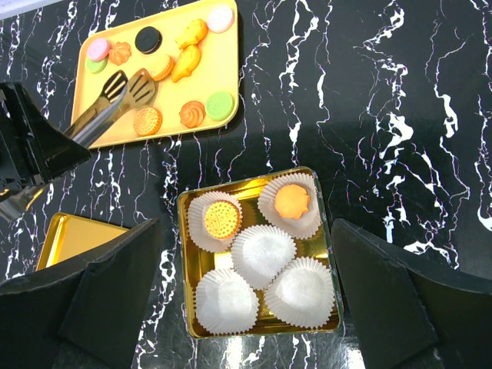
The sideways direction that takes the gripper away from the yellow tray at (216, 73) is right.
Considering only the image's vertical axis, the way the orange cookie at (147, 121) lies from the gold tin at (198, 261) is up.
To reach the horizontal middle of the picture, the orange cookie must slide right.
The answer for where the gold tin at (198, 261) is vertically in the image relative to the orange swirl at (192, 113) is down.
